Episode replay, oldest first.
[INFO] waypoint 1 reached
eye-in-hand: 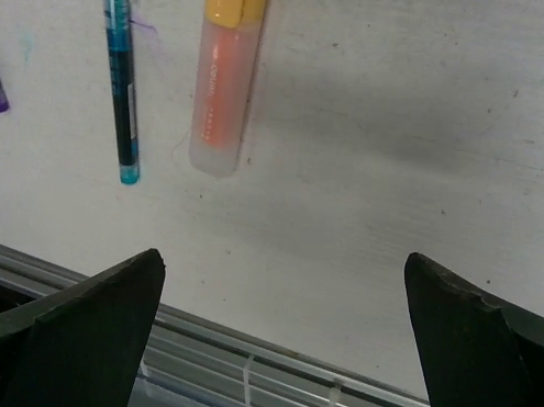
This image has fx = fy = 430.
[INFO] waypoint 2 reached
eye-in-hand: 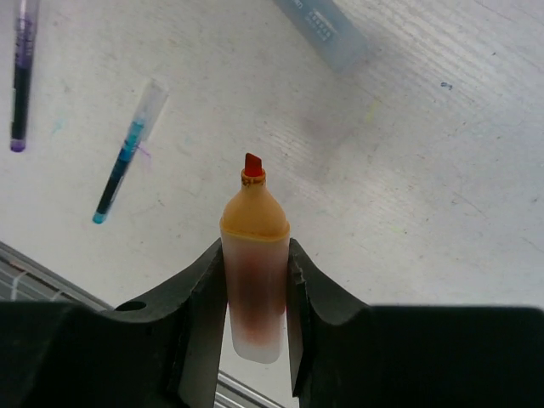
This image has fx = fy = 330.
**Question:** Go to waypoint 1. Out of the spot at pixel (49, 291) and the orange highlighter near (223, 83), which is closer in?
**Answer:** The orange highlighter near (223, 83).

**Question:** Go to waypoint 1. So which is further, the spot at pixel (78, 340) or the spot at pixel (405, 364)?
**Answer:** The spot at pixel (405, 364).

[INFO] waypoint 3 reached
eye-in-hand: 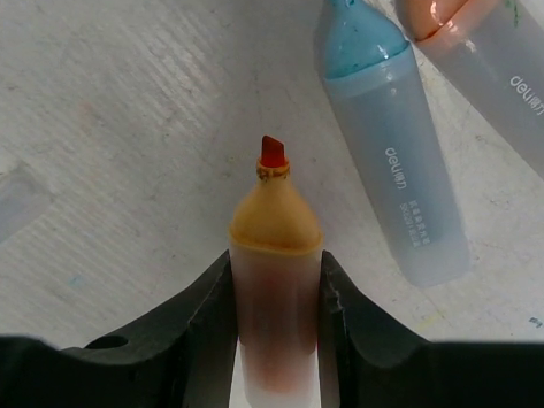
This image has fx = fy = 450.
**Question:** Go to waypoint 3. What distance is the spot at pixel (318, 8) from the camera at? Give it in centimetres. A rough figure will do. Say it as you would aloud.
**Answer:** Twelve centimetres.

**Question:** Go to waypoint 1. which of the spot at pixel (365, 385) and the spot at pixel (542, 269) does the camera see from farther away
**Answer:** The spot at pixel (365, 385).

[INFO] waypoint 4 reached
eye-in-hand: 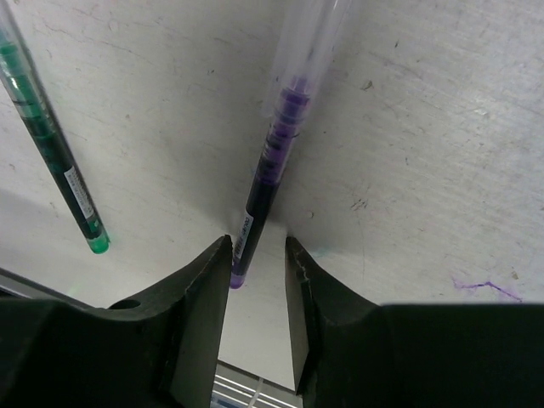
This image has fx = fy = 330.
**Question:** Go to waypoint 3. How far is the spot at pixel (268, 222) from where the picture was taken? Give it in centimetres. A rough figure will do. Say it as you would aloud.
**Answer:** Eleven centimetres.

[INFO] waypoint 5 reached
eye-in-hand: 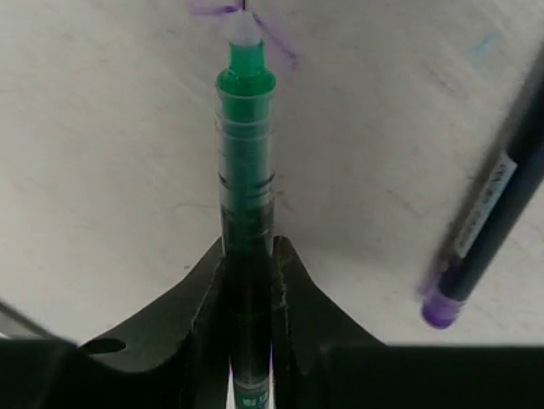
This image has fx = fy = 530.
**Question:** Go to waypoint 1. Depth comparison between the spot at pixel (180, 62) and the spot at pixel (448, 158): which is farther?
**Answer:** The spot at pixel (180, 62).

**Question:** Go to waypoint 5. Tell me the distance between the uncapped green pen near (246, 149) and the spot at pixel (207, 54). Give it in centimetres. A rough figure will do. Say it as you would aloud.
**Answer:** Four centimetres.

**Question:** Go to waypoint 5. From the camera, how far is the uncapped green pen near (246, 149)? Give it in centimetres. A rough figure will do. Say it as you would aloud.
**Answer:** Nine centimetres.

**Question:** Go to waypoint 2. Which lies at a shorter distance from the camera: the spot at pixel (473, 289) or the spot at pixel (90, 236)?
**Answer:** The spot at pixel (473, 289).

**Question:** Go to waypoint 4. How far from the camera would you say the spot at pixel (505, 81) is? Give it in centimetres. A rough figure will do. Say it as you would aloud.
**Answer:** Eight centimetres.

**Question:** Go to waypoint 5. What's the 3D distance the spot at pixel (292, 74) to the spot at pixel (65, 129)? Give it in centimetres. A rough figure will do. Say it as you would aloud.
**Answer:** Seven centimetres.

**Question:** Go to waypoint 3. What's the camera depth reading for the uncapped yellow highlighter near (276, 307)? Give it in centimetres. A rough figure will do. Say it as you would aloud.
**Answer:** Thirteen centimetres.

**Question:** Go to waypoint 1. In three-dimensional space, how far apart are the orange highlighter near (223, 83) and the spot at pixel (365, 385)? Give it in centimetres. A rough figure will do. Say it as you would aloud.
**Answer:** Twenty-one centimetres.

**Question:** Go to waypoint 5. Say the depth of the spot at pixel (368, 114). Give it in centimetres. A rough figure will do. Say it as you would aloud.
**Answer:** Twelve centimetres.

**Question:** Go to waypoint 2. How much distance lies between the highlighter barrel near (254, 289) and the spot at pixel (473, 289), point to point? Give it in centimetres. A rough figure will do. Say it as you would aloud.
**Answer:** Twenty centimetres.

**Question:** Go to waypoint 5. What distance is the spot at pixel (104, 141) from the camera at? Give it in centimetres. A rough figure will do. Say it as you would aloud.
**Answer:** Fifteen centimetres.

